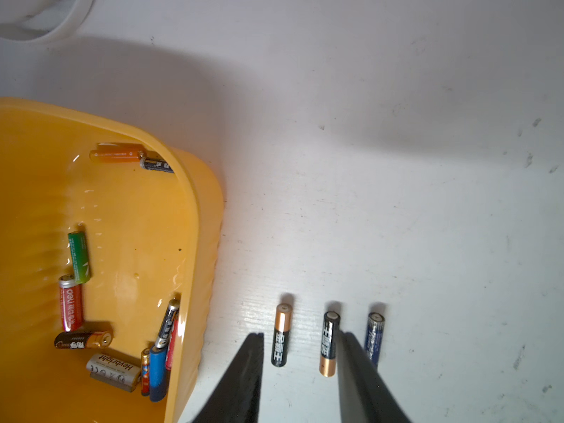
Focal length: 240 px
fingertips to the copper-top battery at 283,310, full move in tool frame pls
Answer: Left: 1.1 centimetres; down: 6.8 centimetres; forward: 7.7 centimetres.
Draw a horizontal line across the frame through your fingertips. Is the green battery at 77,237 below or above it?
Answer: Above.
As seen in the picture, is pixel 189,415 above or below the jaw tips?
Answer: Below.
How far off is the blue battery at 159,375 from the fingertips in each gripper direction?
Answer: Left: 12.3 centimetres; down: 12.9 centimetres; forward: 6.4 centimetres.
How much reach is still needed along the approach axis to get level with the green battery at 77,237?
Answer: Roughly 11.0 centimetres.
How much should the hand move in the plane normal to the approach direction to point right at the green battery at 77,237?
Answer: Left: 19.2 centimetres; down: 2.4 centimetres.
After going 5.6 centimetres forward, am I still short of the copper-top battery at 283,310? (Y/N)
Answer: Y.
